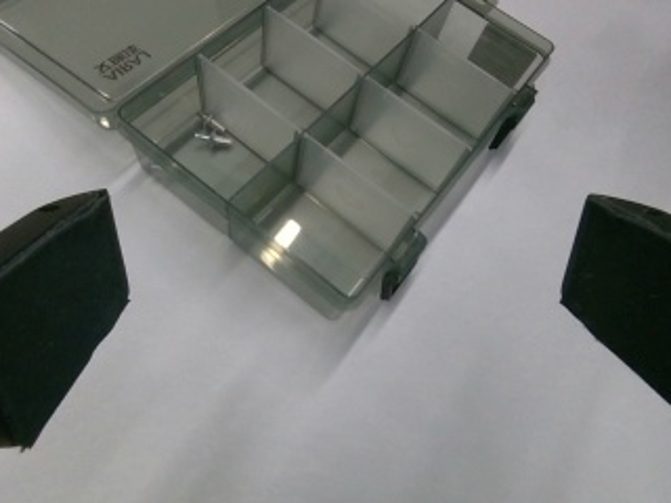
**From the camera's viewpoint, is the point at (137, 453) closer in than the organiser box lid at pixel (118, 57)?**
Yes

